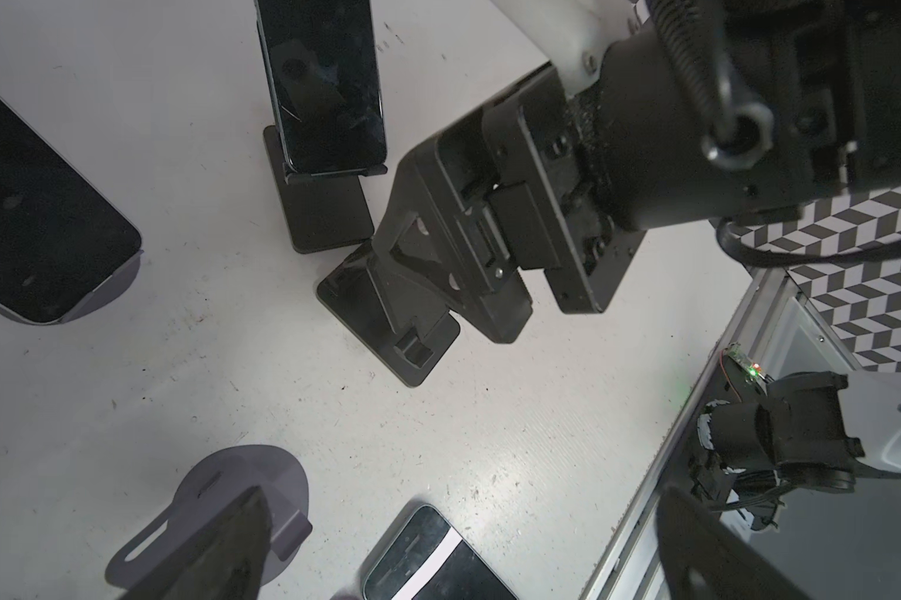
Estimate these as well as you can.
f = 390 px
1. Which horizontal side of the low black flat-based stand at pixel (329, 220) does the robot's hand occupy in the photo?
right
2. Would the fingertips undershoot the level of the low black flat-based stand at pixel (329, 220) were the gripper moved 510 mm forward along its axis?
nope
